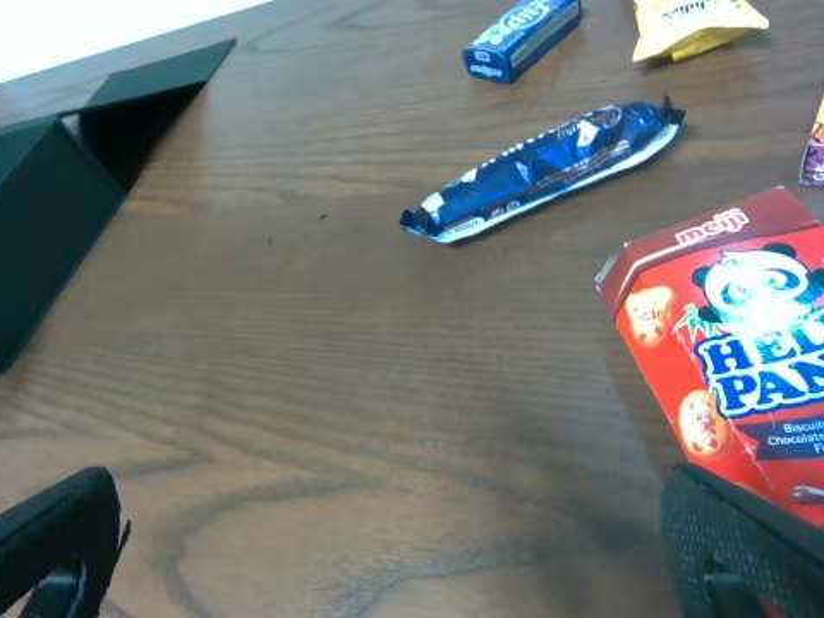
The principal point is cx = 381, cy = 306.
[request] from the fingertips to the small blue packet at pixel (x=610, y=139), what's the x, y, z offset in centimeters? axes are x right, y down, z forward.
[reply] (11.3, -11.7, 17.8)
